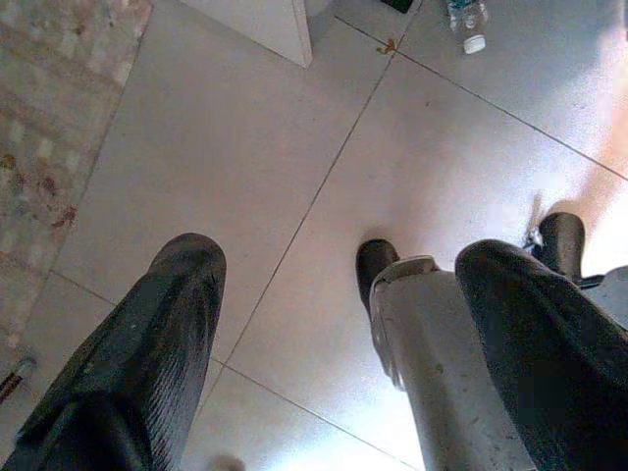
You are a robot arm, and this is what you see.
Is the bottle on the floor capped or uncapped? The bottle is capped.
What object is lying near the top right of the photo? It is a clear plastic bottle with a white cap.
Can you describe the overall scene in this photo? The camera looks down at a pale floor of large tiles, with two dark gripper fingers reaching in from the bottom. Someone in light trousers and dark shoes stands at the lower right, and a patterned, stained-looking strip runs down the left side.
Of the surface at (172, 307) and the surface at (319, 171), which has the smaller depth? The surface at (172, 307) is closer to the camera.
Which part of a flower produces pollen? The anther
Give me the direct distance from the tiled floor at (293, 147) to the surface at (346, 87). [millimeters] About 121mm apart.
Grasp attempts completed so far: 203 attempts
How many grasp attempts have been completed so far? So far, 203 grasp attempts have been completed.
